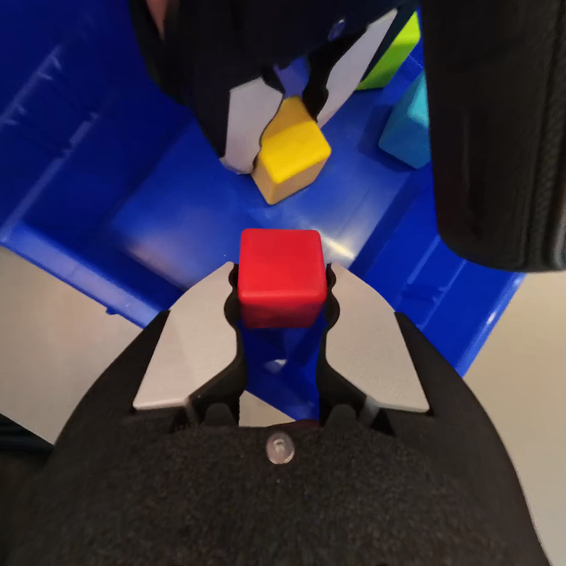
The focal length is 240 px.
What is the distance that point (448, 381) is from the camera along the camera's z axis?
2.63 inches

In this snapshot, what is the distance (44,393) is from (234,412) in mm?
132

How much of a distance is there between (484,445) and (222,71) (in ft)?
0.392

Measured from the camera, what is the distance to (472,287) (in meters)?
0.111

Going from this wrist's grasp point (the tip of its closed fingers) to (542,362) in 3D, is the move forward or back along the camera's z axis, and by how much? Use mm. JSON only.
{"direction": "forward", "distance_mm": 83}

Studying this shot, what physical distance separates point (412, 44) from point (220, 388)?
23.1 cm

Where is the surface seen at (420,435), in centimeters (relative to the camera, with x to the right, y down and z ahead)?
(3.2, 3.5, 5.5)

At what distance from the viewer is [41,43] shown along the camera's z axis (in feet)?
0.298

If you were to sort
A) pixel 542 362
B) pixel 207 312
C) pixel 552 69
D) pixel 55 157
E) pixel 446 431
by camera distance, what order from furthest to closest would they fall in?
pixel 542 362 → pixel 55 157 → pixel 207 312 → pixel 446 431 → pixel 552 69

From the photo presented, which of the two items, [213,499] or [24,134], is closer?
[213,499]

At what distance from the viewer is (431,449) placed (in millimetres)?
52

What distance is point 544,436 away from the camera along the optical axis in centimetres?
22.9

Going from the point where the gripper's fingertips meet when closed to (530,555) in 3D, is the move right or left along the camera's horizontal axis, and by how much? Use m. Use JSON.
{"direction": "right", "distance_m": 0.042}

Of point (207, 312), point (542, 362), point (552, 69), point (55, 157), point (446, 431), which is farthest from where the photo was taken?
point (542, 362)

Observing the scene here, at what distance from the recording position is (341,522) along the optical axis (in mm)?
40

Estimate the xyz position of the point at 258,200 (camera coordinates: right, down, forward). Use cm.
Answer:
(-1.9, -6.4, 18.3)

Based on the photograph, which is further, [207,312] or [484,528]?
[207,312]

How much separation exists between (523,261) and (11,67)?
0.556ft

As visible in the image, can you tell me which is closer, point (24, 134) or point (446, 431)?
point (446, 431)

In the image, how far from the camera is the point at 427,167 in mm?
200

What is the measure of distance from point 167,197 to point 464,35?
18.0 centimetres

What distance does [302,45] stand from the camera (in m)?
0.072

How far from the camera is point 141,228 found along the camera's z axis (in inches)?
6.77

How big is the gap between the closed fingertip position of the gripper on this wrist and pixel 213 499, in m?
0.113

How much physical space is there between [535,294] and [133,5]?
0.337 metres

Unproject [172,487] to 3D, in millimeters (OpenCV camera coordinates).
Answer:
(-20, 38, 43)

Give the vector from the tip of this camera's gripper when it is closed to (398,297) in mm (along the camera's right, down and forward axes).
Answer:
(72, 19, 3)
